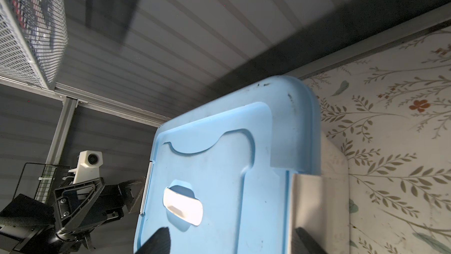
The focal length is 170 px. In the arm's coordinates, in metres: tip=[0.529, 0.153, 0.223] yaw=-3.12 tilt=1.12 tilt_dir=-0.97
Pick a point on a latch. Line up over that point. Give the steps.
Latch: pixel (307, 203)
Going straight down, the gripper lands at: (261, 233)
Error right in the image ≈ 0.031 m
Error up in the image ≈ 0.016 m
Image right, in the arm's axes = (cos(yaw), sin(yaw)) = (cos(-3.12), sin(-3.12)) = (-1.000, -0.022)
Image up, in the arm's axes = (-sin(yaw), cos(yaw)) = (0.022, -1.000)
Move = error right × image right + error up × image up = 0.031 × (-1.000, -0.022) + 0.016 × (0.022, -1.000) = (-0.031, -0.017) m
New position = tip + move = (0.529, 0.153) + (-0.031, -0.017) = (0.498, 0.136) m
Distance to move = √((-0.031)² + (-0.017)²) = 0.035 m
Lined up to begin with (within 0.02 m)? 0.035 ≥ 0.02, so no
